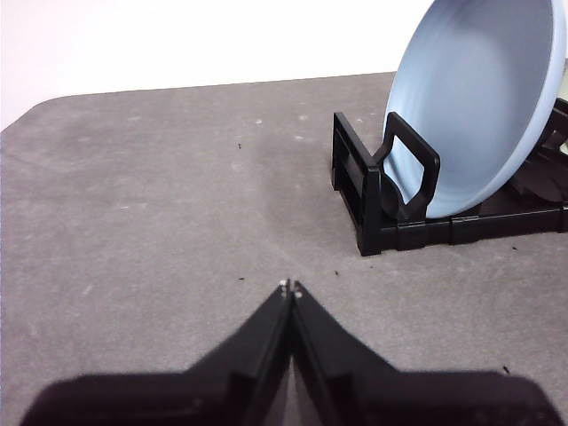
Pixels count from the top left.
Of point (351,201) and point (248,334), is the latter farther from the camera?
Nope.
depth of point (108,285)
Tell me briefly.
306 millimeters from the camera.
How far into the scene is point (144,204), counting from the camera? Tell me briefly.
Depth: 400 millimeters.
Find which of point (353,38) and point (262,130) lies farther from the camera. Tell me briefly.
Point (353,38) is more distant.
What distance separates point (229,319) from the camera? Tell me briefly.
I'd say 274 millimeters.
What is the distance between point (144,204) and point (351,201), measured point to point? Tell me briefly.
Straight line: 203 millimeters.
Point (229,319) to point (262,130), how far? Tell me briefly.
~331 millimeters
